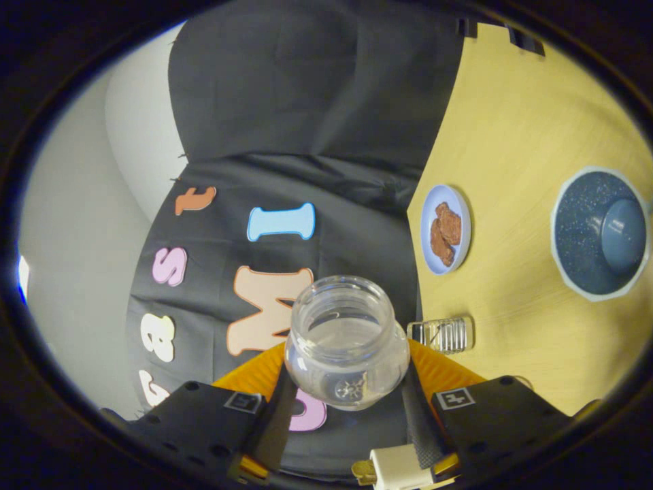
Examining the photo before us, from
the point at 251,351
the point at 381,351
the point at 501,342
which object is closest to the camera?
the point at 381,351

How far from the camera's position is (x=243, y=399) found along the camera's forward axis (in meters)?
0.06

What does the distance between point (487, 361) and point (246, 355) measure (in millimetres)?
683

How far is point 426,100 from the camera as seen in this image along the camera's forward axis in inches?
22.52

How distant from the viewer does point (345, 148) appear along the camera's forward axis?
95.8cm

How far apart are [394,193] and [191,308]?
101.5 cm

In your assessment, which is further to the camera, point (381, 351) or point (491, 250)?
point (491, 250)

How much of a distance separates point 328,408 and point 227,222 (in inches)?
36.96

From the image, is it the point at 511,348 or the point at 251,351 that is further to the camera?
the point at 251,351

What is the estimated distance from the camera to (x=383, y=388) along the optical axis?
88 mm

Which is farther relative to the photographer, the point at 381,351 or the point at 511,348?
the point at 511,348

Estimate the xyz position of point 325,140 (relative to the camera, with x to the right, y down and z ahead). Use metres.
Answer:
(-0.018, -0.558, 0.936)

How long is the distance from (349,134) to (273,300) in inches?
32.64

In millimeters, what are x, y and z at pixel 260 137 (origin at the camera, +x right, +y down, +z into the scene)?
(-350, -626, 985)

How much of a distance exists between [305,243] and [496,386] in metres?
0.80

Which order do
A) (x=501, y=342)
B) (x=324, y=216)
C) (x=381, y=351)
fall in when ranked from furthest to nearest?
(x=324, y=216) → (x=501, y=342) → (x=381, y=351)

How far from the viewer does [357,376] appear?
0.09m

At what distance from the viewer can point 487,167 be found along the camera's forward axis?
27.8 cm

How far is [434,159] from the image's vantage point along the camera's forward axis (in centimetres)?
51.0

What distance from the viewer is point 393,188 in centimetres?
93.1

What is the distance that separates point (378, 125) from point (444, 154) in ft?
1.50

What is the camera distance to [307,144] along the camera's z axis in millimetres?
988

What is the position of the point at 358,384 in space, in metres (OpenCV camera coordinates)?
(0.013, 0.078, 0.088)
